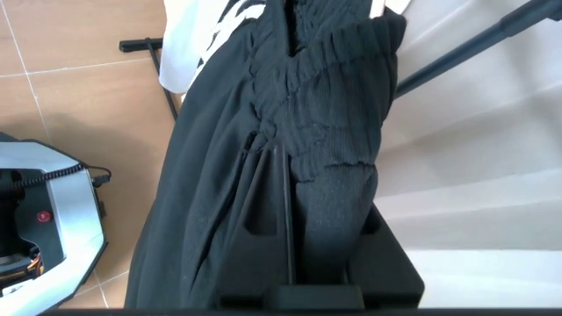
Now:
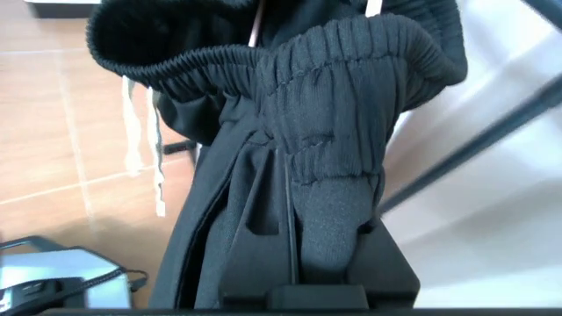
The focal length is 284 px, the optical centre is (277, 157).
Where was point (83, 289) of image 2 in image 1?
[43, 180]
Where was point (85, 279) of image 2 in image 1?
[45, 171]
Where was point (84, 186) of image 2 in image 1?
[29, 77]
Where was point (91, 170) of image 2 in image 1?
[36, 60]
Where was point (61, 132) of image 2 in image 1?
out of view
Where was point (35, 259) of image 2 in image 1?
out of view
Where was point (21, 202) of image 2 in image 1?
out of view
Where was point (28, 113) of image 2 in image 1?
out of view
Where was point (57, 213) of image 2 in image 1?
[0, 104]
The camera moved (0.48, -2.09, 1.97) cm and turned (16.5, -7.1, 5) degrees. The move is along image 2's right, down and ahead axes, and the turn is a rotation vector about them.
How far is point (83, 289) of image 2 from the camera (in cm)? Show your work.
Same point in image 1: (43, 180)
Lens distortion: small
Without the rotation = (43, 180) rotated by (-16.5, 7.1, -5) degrees = (89, 280)
Parallax in y = 280 - 289 = -9 px, too small to triangulate
Depth ≈ 79.7 cm
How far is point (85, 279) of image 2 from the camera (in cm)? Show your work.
Same point in image 1: (45, 171)
Lens distortion: small
Without the rotation = (45, 171) rotated by (-16.5, 7.1, -5) degrees = (92, 270)
Parallax in y = 270 - 279 = -9 px, too small to triangulate
Depth ≈ 81.0 cm
